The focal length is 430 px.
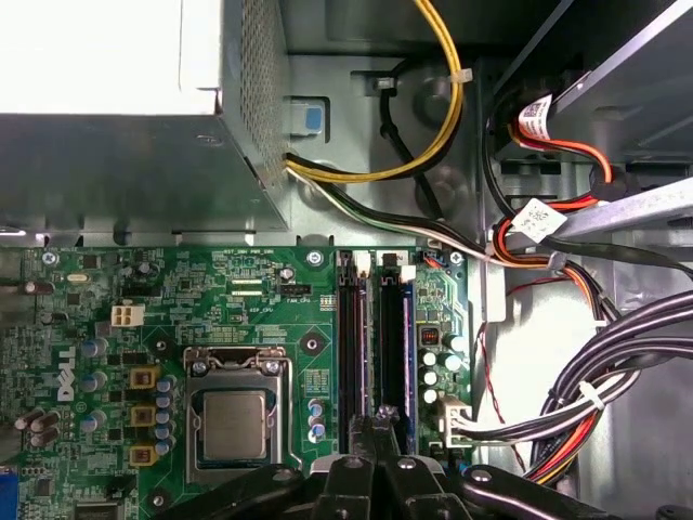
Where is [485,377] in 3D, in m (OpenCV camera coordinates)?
(0.076, 0.060, 0.231)

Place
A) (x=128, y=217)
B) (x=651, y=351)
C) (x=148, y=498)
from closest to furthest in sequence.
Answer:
(x=651, y=351), (x=128, y=217), (x=148, y=498)

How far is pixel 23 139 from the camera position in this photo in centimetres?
9.0

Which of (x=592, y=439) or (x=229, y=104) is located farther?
(x=592, y=439)

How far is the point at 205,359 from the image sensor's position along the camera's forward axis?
0.212 metres

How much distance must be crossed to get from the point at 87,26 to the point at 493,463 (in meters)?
0.241

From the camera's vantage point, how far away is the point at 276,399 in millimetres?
209

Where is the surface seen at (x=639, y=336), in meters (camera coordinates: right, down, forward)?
(0.115, 0.028, 0.166)

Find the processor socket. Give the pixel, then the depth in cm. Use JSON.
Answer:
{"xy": [233, 424], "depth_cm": 20.7}

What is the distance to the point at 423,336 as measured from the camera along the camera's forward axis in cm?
21.3

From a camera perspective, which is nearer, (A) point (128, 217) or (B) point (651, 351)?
(B) point (651, 351)

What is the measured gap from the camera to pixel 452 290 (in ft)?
0.732

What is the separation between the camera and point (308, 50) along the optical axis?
237 mm

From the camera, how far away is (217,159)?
0.348ft

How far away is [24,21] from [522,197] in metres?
0.219

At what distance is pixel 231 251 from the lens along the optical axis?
0.720 ft

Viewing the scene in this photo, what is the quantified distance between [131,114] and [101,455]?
0.195 metres

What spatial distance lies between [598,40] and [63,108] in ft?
0.524
